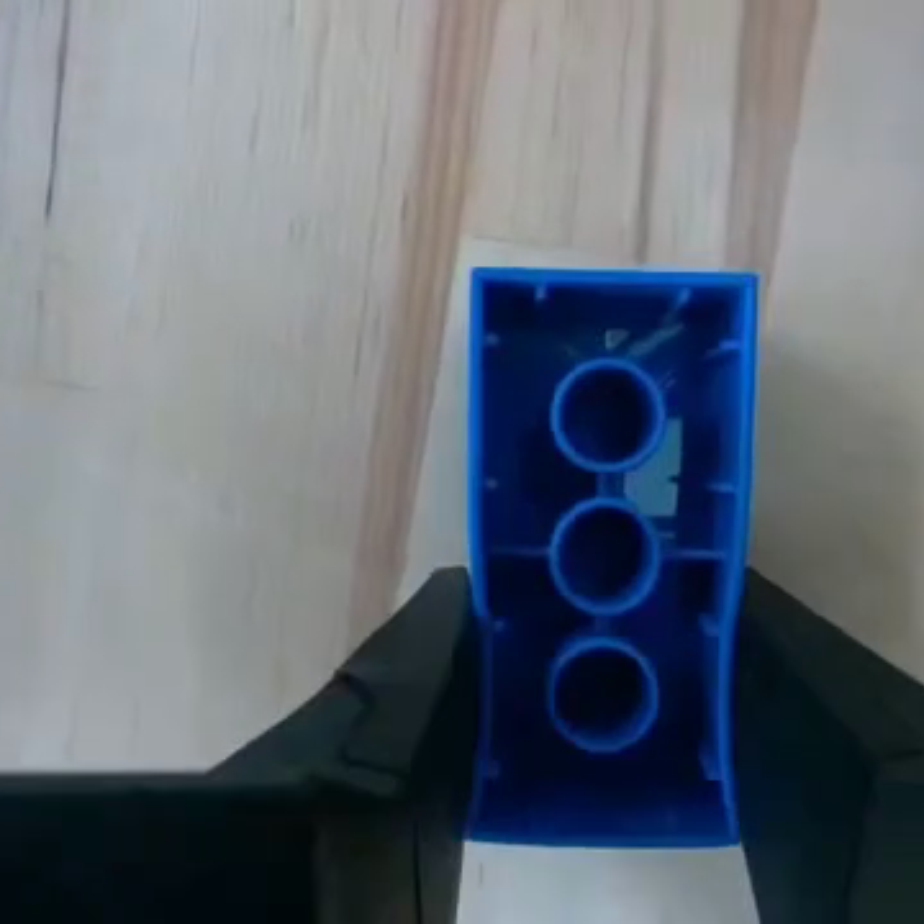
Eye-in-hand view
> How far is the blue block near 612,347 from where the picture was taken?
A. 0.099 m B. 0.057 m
A. 0.099 m
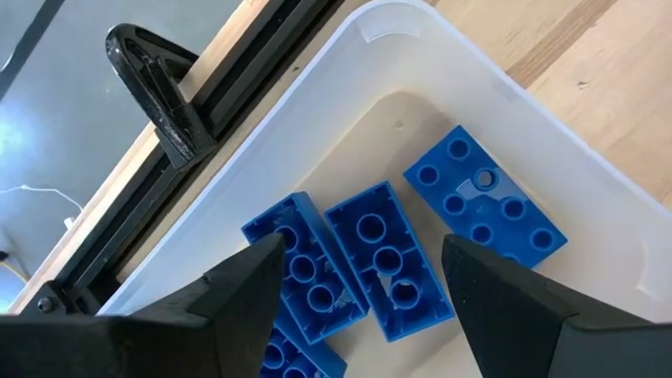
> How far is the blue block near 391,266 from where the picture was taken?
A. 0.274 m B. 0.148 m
B. 0.148 m
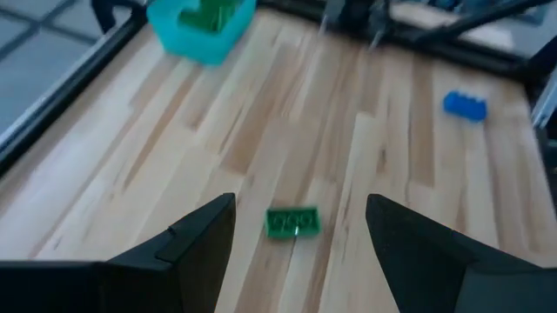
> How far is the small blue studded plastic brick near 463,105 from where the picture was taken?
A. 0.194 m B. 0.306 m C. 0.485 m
C. 0.485 m
